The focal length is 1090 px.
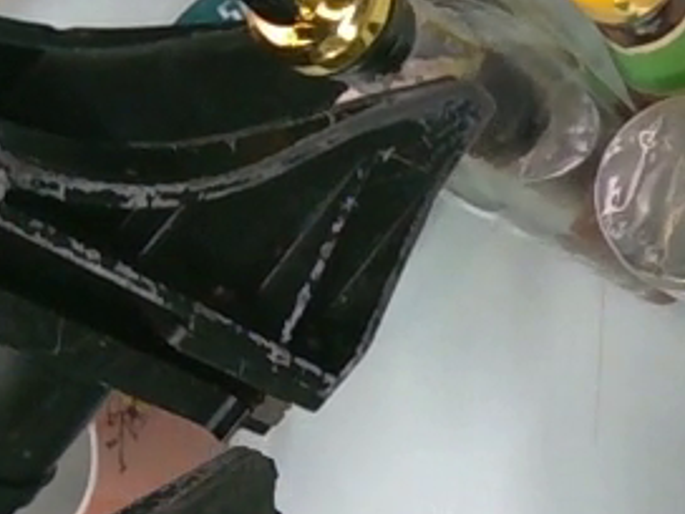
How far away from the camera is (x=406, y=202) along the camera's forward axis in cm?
26.6

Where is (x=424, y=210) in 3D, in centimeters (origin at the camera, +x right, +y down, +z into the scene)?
(2.1, -1.1, 27.0)

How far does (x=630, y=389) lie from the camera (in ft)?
1.49

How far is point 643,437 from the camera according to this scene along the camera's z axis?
0.45 meters

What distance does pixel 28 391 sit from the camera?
0.787 ft

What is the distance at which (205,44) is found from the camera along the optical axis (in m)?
0.28

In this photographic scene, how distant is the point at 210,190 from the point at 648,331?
28.2 cm

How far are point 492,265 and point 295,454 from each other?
5.43 inches

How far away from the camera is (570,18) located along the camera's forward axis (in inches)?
13.53

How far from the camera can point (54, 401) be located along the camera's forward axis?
0.24 meters

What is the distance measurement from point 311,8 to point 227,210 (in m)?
0.05

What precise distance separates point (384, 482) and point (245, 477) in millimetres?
388

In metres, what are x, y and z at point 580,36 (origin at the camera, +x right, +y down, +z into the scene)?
(0.077, -0.071, 0.349)

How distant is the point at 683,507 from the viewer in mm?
433

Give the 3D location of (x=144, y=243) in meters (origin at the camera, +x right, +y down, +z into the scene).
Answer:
(-0.037, -0.002, 0.227)

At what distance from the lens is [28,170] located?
0.20 m

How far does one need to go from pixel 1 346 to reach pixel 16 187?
4.4 cm
